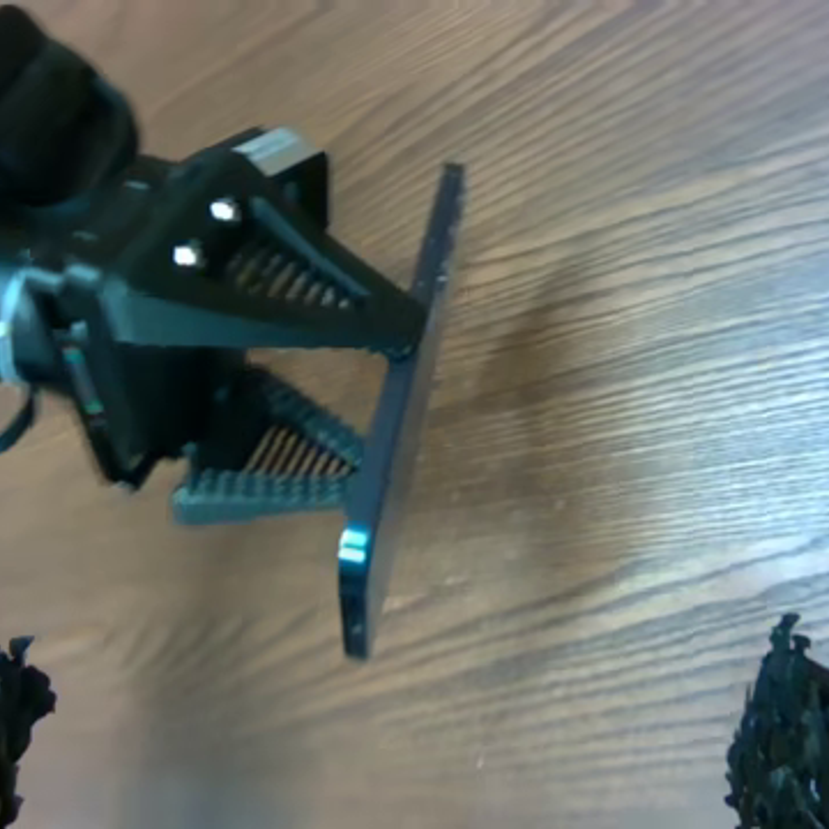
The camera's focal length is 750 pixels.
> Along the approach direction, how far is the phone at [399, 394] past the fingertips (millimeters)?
113 mm
